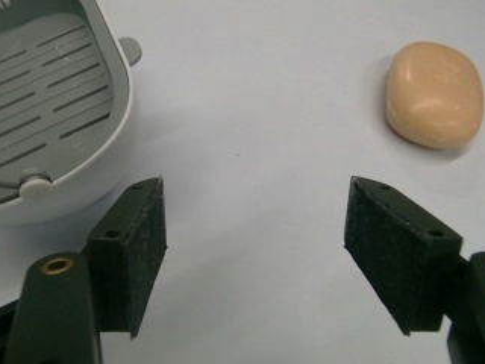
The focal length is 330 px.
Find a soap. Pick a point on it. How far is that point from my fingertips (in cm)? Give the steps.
Where the fingertips would meet: pixel (249, 204), depth ≈ 11.4 cm
Soap: pixel (434, 93), depth ≈ 19.4 cm
Forward = object depth − fingertip depth = 19.4 − 11.4 = 8.0 cm
Right of the fingertips ≈ 11.7 cm
Down from the fingertips ≈ -6.0 cm
Total distance = √(forward² + right² + down²) = √(8.0² + 11.7² + (-6.0)²) = 15.4 cm
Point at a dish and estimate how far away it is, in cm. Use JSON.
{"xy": [14, 107], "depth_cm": 14.6}
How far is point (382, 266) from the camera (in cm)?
8.2
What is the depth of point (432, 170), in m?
0.189
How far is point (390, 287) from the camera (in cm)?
7.9
